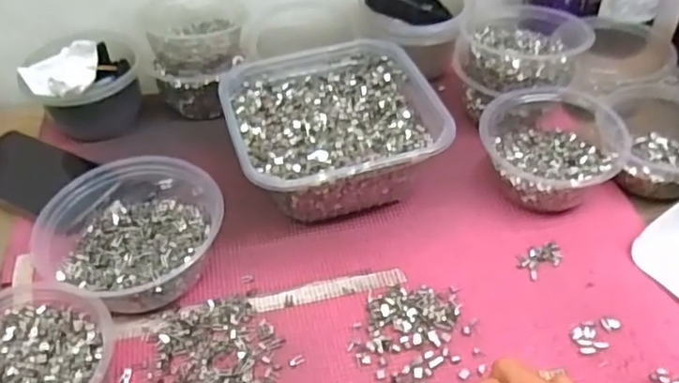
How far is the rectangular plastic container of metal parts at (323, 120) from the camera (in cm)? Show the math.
Edges: (236, 157), (444, 105)
Physical span ≈ 19.3 cm
Apparent span = √((444 - 236)² + (157 - 105)²) = 214 px
Focal length ≈ 610 px
Depth = focal length × physical span / apparent span = 610 × 19.3 / 214 = 55.0 cm
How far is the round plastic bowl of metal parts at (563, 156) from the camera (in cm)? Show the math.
Edges: (480, 140), (630, 140)
Physical span ≈ 13.1 cm
Apparent span = 630 - 480 = 150 px
Depth = focal length × physical span / apparent span = 610 × 13.1 / 150 = 53.3 cm
